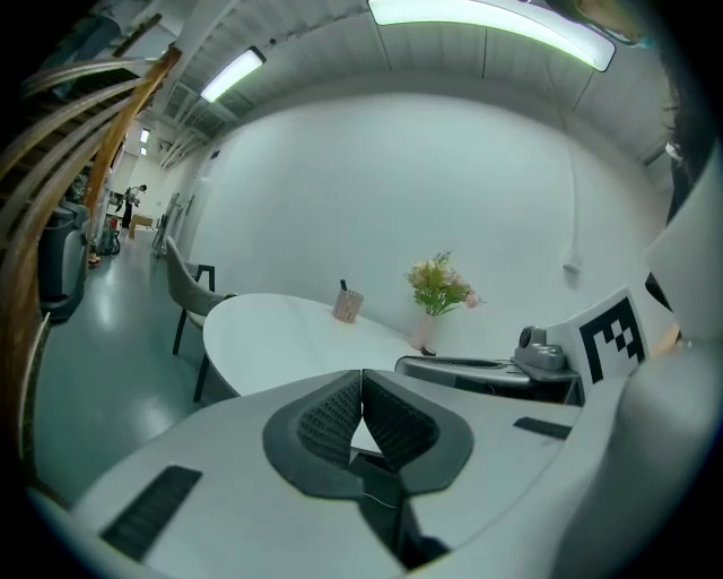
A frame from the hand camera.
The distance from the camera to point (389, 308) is 74.0 centimeters.
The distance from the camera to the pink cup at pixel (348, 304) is 58.7 centimeters.
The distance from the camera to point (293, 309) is 50.9 centimeters.
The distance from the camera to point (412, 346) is 58.2 centimeters.
